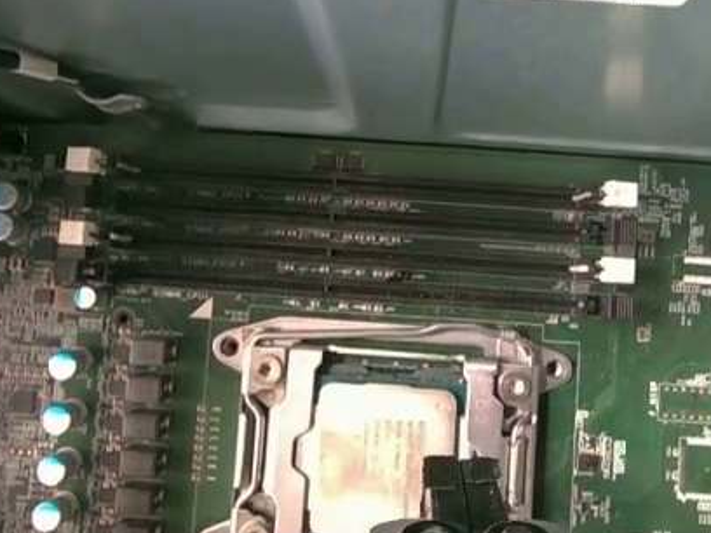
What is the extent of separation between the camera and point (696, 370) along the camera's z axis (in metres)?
0.19

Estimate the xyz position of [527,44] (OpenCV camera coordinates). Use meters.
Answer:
(0.031, -0.040, 0.121)

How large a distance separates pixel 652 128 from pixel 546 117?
0.03 meters

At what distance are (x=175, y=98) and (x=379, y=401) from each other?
100 mm

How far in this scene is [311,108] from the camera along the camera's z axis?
18.6cm

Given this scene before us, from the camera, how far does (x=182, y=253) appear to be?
0.677ft

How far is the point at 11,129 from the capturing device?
213 millimetres

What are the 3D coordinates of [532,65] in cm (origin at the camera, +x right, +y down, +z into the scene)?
(3.5, -4.0, 13.2)

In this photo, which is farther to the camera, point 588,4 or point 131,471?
point 131,471

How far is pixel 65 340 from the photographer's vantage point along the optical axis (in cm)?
21.0

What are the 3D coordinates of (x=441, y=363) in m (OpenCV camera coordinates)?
(0.025, 0.027, 0.197)

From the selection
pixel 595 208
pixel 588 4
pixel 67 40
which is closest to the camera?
pixel 588 4

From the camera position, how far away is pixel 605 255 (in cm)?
18.5

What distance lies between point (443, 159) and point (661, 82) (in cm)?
7.6

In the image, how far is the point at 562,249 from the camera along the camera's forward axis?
19.4cm

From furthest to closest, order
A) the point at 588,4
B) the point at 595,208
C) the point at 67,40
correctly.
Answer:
the point at 595,208 → the point at 67,40 → the point at 588,4

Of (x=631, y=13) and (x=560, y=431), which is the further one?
(x=560, y=431)

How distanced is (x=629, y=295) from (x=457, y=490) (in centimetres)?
8.0

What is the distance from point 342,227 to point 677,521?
0.13 metres

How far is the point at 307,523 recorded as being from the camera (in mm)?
195

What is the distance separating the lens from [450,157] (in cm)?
20.0

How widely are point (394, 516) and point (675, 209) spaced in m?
0.12

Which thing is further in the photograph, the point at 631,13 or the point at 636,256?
the point at 636,256
